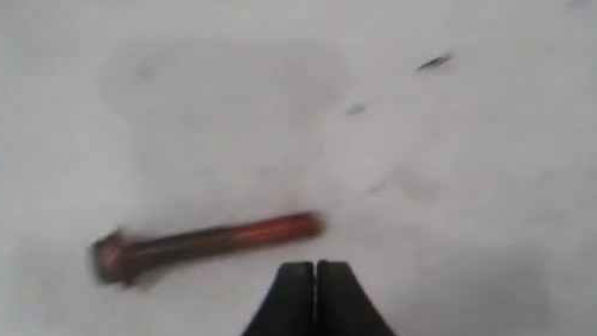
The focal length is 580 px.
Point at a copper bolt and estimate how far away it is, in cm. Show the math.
Location: (124, 259)
Endpoints: (92, 260), (296, 240)
Size in pixels = √((296 − 92)² + (260 − 240)²) = 205 px
Real size ≈ 7.2 cm
Distance from the camera = focal length × real size ÷ size in pixels = 580 × 7.2 ÷ 205 = 20.4 cm
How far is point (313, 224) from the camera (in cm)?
21.3
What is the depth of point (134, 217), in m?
0.219
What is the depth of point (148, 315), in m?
0.204
